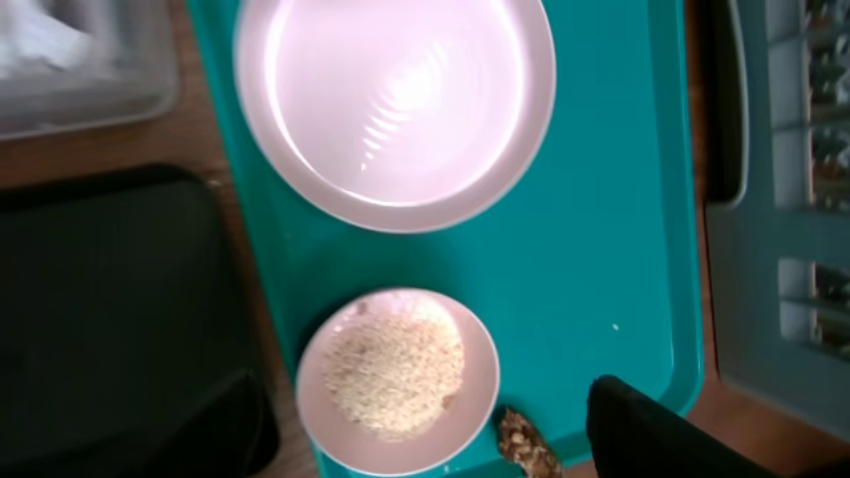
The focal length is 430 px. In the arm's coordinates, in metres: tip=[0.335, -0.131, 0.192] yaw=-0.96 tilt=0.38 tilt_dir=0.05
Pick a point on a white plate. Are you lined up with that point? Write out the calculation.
White plate: at (396, 88)
Where the gripper would land: (362, 251)
Error right in the image ~ 0.021 m
Error up in the image ~ 0.103 m
Image right, in the arm's axes = (cos(yaw), sin(yaw)) = (cos(-0.96), sin(-0.96)) = (0.574, -0.819)
Image up, in the arm's axes = (-sin(yaw), cos(yaw)) = (0.819, 0.574)
Move = error right * image right + error up * image up = 0.021 * (0.574, -0.819) + 0.103 * (0.819, 0.574) = (0.096, 0.042) m
Goal = tip + move = (0.335, -0.131) + (0.096, 0.042) = (0.431, -0.089) m
Distance to move = sqrt(0.096**2 + 0.042**2) = 0.105 m
Lined up (within 0.02 m)? 0.105 >= 0.02, so no
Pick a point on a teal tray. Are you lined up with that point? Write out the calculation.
Teal tray: at (571, 267)
Where the gripper would land: (362, 251)
Error right in the image ~ 0.151 m
Error up in the image ~ -0.016 m
Image right, in the arm's axes = (cos(yaw), sin(yaw)) = (cos(-0.96), sin(-0.96)) = (0.574, -0.819)
Image up, in the arm's axes = (-sin(yaw), cos(yaw)) = (0.819, 0.574)
Move = error right * image right + error up * image up = 0.151 * (0.574, -0.819) + (-0.016) * (0.819, 0.574) = (0.074, -0.133) m
Goal = tip + move = (0.335, -0.131) + (0.074, -0.133) = (0.409, -0.264) m
Distance to move = sqrt(0.074**2 + (-0.133)**2) = 0.152 m
Lined up (within 0.02 m)? 0.152 >= 0.02, so no
